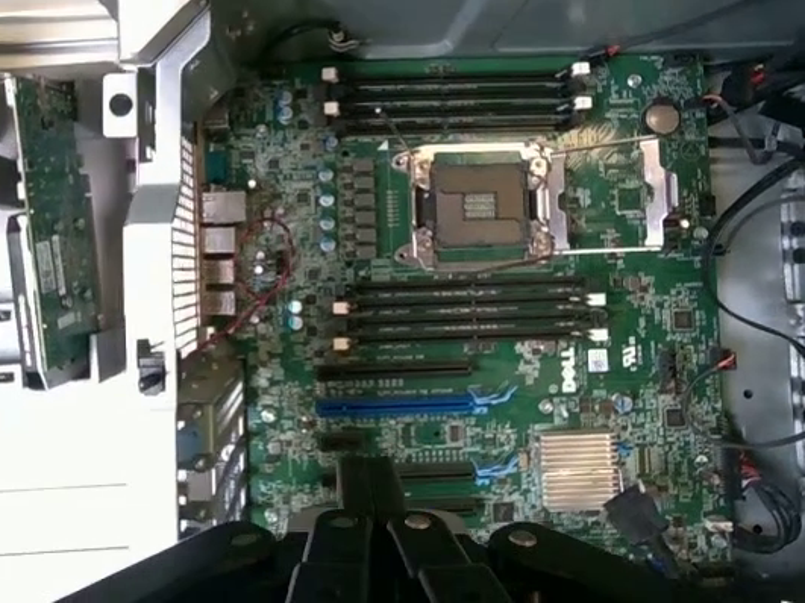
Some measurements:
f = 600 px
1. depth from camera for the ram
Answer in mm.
360 millimeters
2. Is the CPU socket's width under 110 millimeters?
Yes
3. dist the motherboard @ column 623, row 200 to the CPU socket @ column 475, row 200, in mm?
91 millimeters
